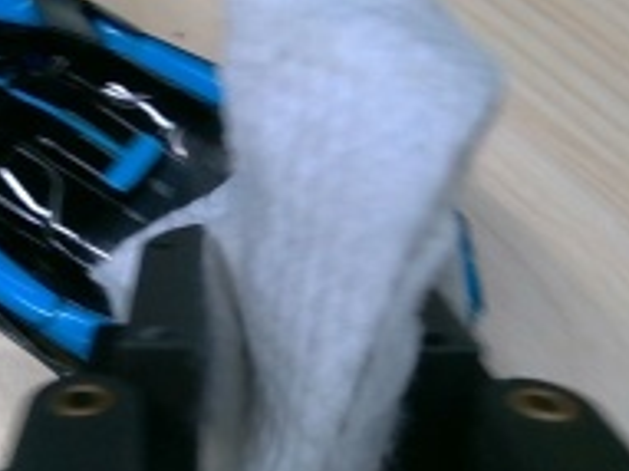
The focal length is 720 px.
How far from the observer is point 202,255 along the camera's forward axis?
9.0 cm

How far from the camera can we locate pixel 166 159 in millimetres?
120

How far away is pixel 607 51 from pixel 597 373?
0.074 metres

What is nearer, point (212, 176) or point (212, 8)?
point (212, 176)

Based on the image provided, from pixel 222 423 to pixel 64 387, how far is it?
22mm

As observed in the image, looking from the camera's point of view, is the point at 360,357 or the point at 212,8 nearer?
the point at 360,357

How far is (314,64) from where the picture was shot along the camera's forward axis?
9.2cm

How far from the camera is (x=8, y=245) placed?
0.118 m

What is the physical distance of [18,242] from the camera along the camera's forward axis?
0.389 feet

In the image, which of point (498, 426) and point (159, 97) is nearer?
point (498, 426)

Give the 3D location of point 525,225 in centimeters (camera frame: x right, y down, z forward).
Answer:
(4.0, -0.2, 14.8)

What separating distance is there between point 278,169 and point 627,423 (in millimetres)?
82

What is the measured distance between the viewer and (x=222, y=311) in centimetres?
8.5

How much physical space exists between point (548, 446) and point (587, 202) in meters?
0.093

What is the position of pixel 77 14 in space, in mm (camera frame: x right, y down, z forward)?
(-47, -44, 137)

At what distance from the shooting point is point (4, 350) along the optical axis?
0.132m

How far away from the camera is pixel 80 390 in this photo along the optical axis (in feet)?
0.219
